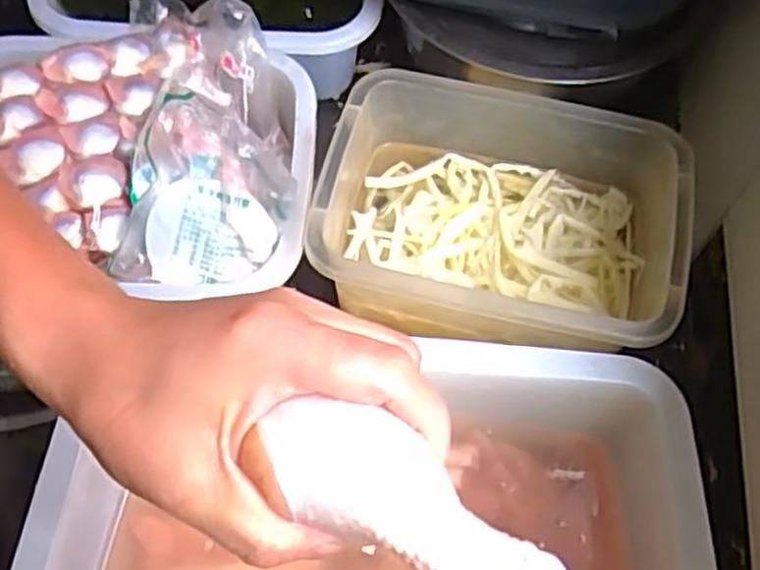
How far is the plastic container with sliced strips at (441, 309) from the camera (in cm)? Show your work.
Edges: (315, 186), (690, 260)
Physical size ≈ 28.6 cm
Apparent size = √((690 − 315)² + (260 − 186)²) = 382 px
Focal length ≈ 760 px
Distance = focal length × physical size / apparent size = 760 × 28.6 / 382 = 56.9 cm
